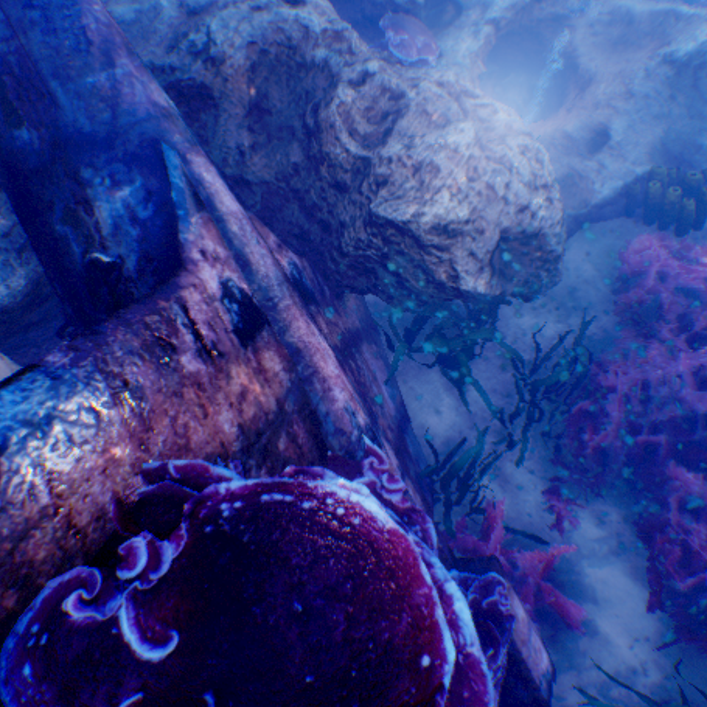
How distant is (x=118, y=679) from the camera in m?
1.42

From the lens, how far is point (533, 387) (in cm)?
547

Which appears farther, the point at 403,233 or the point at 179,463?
the point at 403,233

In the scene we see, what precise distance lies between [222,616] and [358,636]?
414mm

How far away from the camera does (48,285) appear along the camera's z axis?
13.6 ft

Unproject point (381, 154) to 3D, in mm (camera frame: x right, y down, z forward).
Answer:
(213, -1521, 3701)

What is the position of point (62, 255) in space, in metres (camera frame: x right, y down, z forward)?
(-1.92, -0.66, 3.26)

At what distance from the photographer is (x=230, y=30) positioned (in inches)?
149

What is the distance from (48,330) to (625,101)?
24.0ft

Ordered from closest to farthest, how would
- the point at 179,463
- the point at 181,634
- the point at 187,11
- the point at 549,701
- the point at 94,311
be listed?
the point at 181,634
the point at 179,463
the point at 94,311
the point at 549,701
the point at 187,11

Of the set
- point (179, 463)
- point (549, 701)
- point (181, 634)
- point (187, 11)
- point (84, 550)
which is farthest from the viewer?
point (187, 11)

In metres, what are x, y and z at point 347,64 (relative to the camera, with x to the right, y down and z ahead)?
(-0.05, -2.36, 3.92)

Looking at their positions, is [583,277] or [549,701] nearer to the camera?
[549,701]

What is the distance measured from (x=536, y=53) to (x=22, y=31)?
23.3ft

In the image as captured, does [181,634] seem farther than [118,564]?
No

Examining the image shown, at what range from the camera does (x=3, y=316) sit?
391 cm

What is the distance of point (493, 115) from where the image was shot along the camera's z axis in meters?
4.23

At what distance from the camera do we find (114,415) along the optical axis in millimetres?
2024

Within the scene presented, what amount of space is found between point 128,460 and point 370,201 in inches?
104

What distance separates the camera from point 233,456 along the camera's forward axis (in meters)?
2.53

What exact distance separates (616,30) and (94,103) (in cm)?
769

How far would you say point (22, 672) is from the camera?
143 cm

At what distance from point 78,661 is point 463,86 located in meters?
4.65
